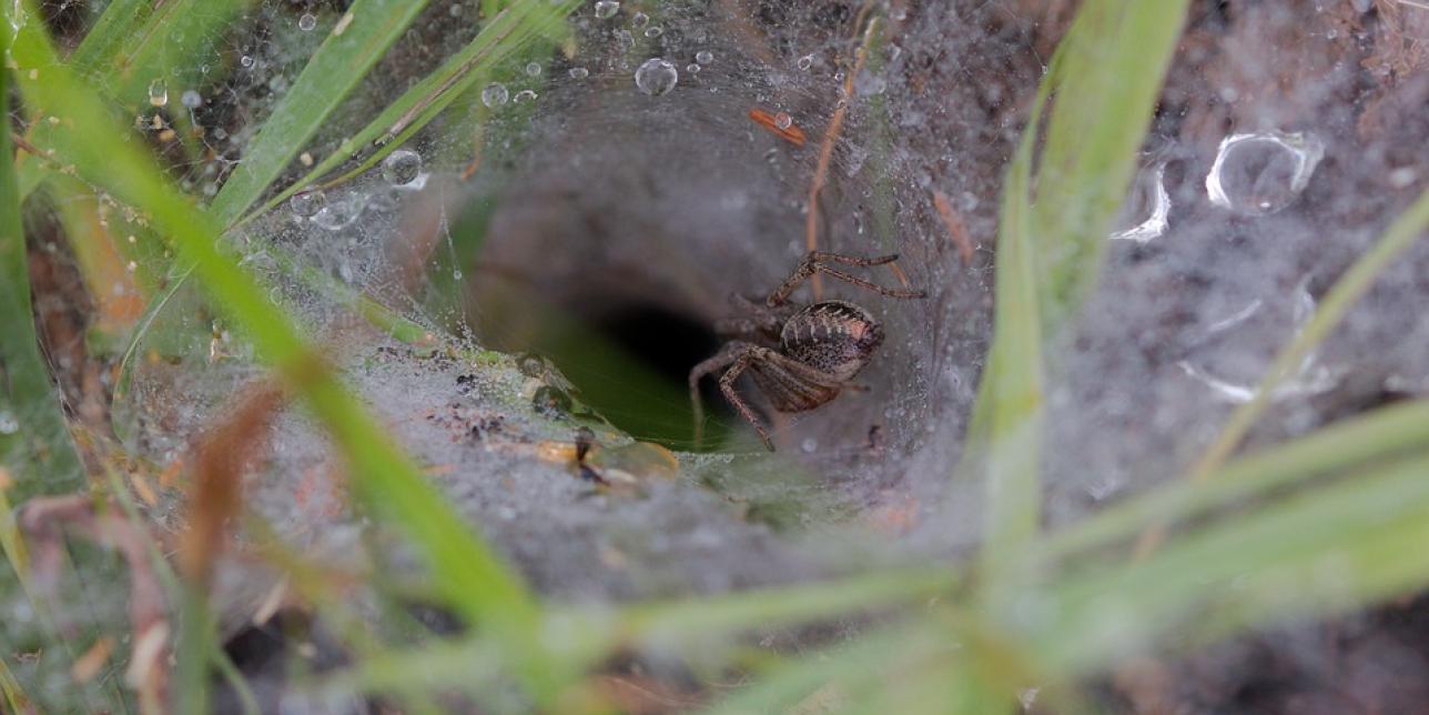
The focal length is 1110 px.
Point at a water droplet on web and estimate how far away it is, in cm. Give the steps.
Location: (1262, 170)
Edge pixels: (1206, 192), (1324, 149)
Apparent size = √((1324 − 1206)² + (192 − 149)²) = 126 px
Actual size ≈ 1.1 cm
Distance from the camera = focal length × actual size / apparent size = 1110 × 1.1 / 126 = 9.7 cm
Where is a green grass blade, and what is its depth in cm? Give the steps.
Location: (1012, 386)
Edge pixels: (995, 580), (1030, 133)
Apparent size = √((1030 − 995)² + (580 − 133)²) = 448 px
Actual size ≈ 3.6 cm
Distance from the camera = focal length × actual size / apparent size = 1110 × 3.6 / 448 = 8.9 cm
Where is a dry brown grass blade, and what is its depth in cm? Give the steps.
Location: (223, 477)
Edge pixels: (184, 576), (263, 383)
Apparent size = √((263 − 184)² + (576 − 383)²) = 209 px
Actual size ≈ 1.5 cm
Distance from the camera = focal length × actual size / apparent size = 1110 × 1.5 / 209 = 8.0 cm
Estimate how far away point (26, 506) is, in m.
0.103
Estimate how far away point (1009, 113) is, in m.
0.109
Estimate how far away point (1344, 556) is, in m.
0.069
